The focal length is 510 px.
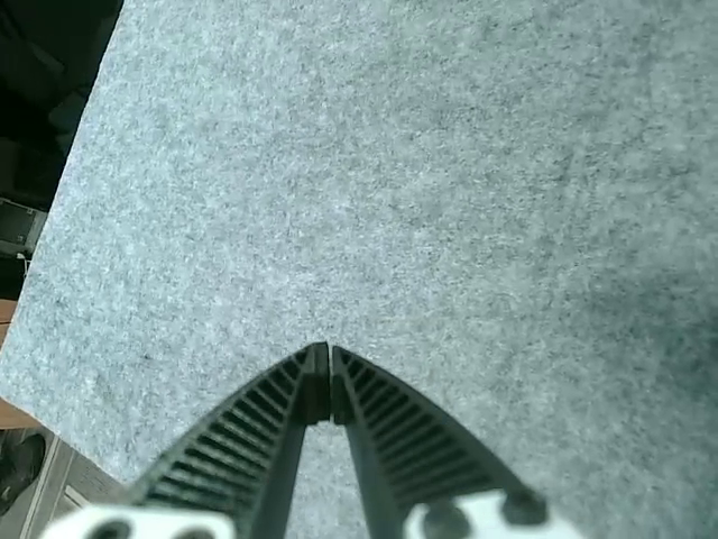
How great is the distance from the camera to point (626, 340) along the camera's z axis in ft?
0.66

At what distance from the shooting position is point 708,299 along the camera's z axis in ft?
0.63

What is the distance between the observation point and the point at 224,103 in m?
0.34

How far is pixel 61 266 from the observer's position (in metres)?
0.38

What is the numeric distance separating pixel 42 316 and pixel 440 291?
0.31m

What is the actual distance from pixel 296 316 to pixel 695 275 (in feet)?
0.60

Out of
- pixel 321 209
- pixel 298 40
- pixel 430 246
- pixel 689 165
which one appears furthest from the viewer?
pixel 298 40

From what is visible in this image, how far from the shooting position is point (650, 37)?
220 millimetres

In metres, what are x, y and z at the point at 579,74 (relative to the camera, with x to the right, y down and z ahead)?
(0.101, -0.089, 0.231)

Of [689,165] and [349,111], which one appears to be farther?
[349,111]

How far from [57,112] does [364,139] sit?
736 millimetres

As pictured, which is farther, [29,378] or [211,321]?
[29,378]

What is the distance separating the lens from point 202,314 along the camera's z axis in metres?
0.31

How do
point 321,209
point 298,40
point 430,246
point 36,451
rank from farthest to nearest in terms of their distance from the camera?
point 36,451, point 298,40, point 321,209, point 430,246

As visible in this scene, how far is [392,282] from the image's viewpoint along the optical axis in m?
0.25

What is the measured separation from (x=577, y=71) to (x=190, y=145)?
9.45 inches

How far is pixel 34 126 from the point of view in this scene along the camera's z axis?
2.743 ft

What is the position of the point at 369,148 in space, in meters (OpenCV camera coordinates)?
(0.007, -0.066, 0.276)

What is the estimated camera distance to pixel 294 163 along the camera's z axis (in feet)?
0.98

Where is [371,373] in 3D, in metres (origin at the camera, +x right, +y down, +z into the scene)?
(0.004, 0.024, 0.120)

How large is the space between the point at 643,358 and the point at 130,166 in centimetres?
34.1

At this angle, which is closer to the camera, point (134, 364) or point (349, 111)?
point (349, 111)

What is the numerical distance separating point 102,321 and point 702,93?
1.186 feet
